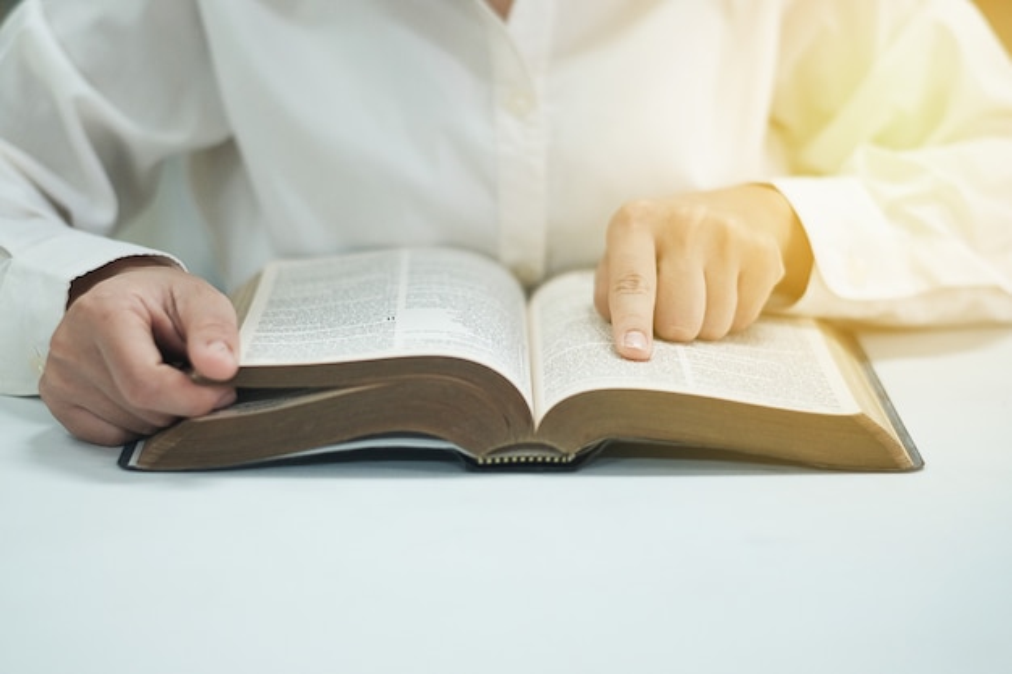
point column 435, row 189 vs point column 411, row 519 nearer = point column 411, row 519
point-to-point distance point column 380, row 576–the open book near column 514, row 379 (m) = 0.109
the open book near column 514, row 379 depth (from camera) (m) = 0.765
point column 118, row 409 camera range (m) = 0.774
